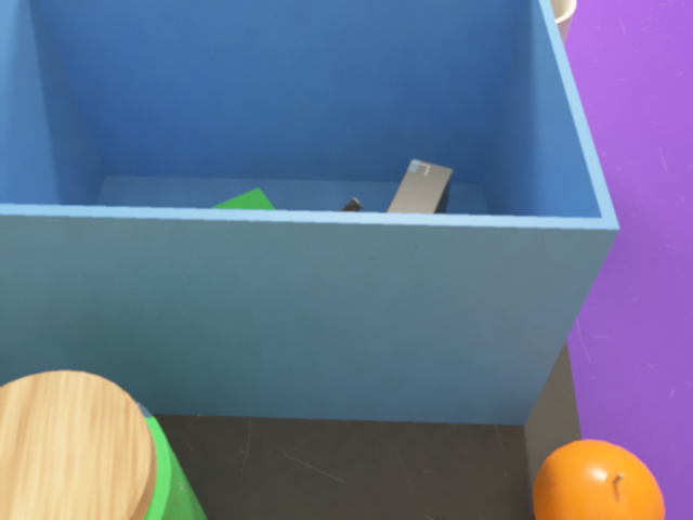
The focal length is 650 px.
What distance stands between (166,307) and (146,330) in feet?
0.081

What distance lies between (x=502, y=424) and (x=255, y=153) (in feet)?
0.841

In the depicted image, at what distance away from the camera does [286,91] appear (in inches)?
17.26

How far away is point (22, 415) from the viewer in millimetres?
246

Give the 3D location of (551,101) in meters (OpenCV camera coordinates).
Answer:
(0.101, -0.078, 0.322)

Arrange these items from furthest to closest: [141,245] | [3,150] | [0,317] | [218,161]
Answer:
[218,161] → [3,150] → [0,317] → [141,245]

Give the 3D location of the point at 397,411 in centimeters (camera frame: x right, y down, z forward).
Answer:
(2.9, 8.5, 37.0)

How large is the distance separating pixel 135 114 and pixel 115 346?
199mm

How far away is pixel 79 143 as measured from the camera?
0.456 metres

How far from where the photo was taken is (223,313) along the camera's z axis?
0.299 meters

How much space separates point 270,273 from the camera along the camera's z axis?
0.901ft

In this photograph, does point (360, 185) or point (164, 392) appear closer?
point (164, 392)

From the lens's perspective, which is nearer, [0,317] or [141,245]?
[141,245]

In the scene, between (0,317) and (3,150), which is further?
(3,150)

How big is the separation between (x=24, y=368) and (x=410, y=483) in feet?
0.707

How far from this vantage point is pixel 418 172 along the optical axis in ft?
1.309

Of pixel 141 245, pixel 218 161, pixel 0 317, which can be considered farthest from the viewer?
pixel 218 161

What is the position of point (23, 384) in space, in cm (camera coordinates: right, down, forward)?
(-12.6, 4.8, 25.5)

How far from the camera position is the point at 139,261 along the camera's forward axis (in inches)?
10.68

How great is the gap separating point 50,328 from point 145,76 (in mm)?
195

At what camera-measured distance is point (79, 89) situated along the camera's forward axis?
0.442 metres

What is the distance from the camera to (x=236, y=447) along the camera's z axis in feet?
1.213

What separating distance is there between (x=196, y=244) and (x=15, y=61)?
0.197 meters
